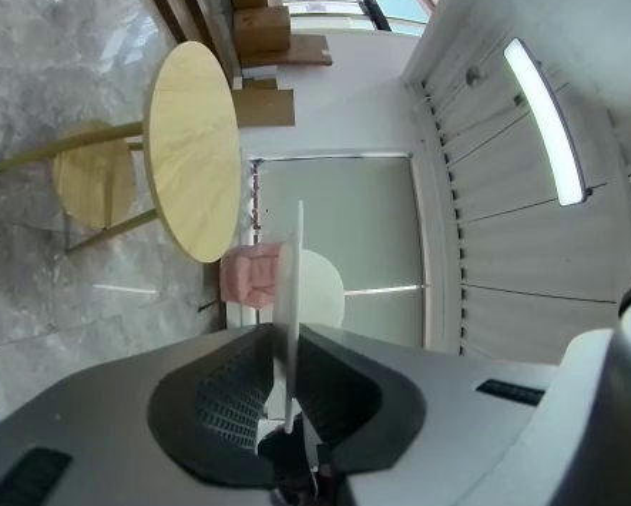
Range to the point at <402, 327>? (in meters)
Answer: Its depth is about 2.69 m.
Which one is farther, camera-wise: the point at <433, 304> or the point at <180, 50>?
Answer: The point at <433, 304> is the farther one.
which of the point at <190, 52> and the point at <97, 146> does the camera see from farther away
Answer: It would be the point at <97, 146>.
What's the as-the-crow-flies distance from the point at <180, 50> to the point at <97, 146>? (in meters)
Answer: Close to 0.47 m.
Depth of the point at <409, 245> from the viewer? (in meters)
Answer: I'd say 2.70 m.
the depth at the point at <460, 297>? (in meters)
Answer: Its depth is about 2.45 m.
